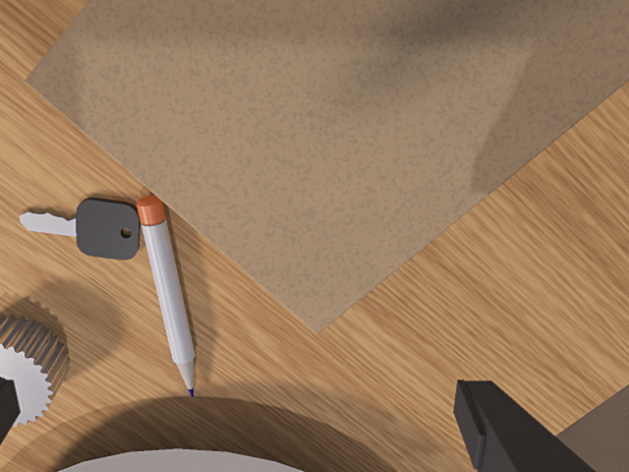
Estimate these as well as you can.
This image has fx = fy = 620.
Which lies at a shorter distance from the camera: the spot at pixel (495, 68) or the key at (93, 227)? spot at pixel (495, 68)
quick check: the spot at pixel (365, 365) or the spot at pixel (557, 154) closer to cam? spot at pixel (557, 154)
Tell me if the spot at pixel (615, 420) is farther away than the gear at (14, 359). yep
Not the pixel distance, the real one: how far is the spot at pixel (495, 68) from the key at (93, 227), in mm? Leave out the unit. 142
